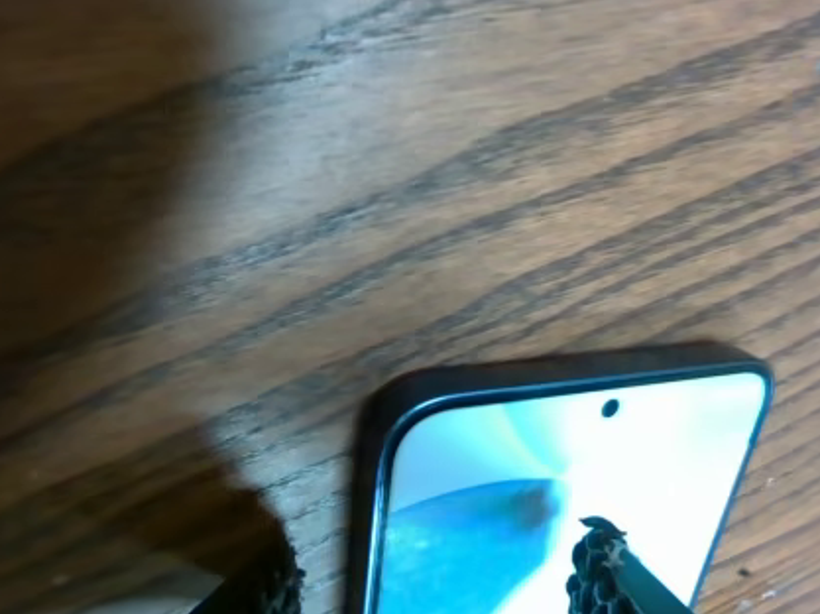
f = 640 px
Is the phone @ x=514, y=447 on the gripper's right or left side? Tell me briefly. The side of the gripper that the phone @ x=514, y=447 is on is the right.
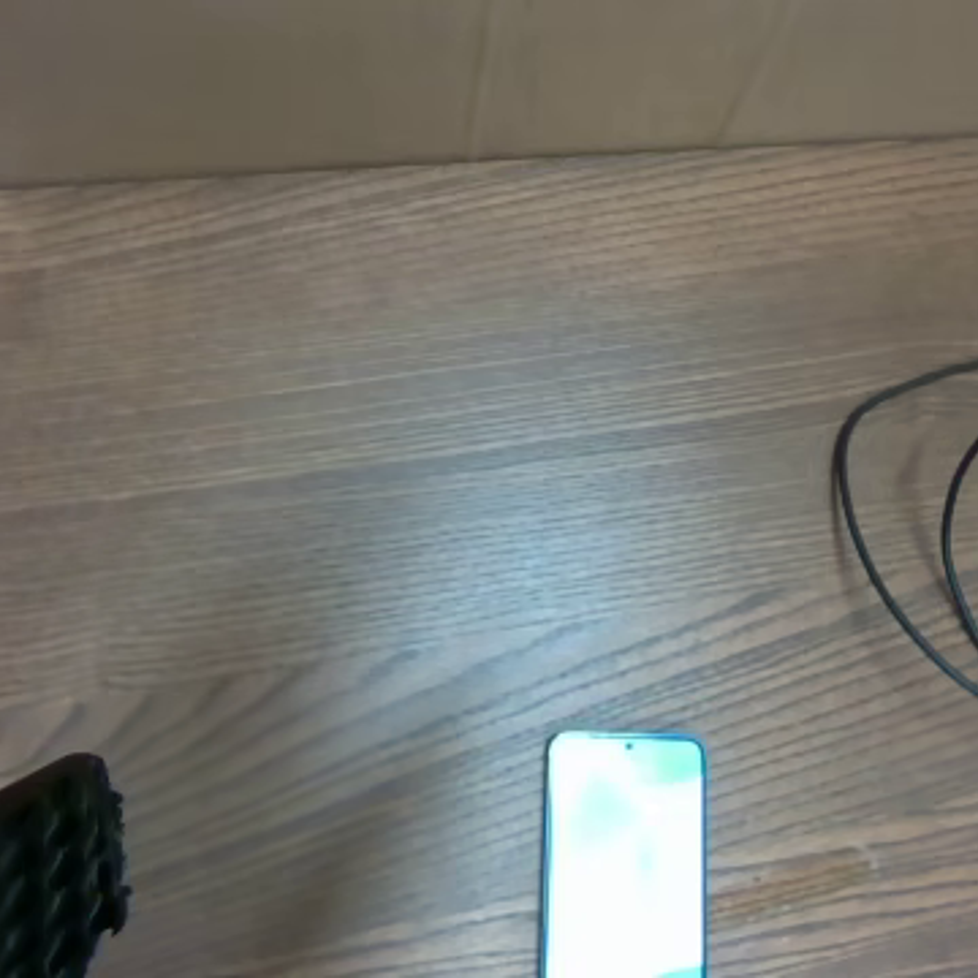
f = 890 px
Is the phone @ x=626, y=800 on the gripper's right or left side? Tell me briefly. The side of the gripper that the phone @ x=626, y=800 is on is the right.
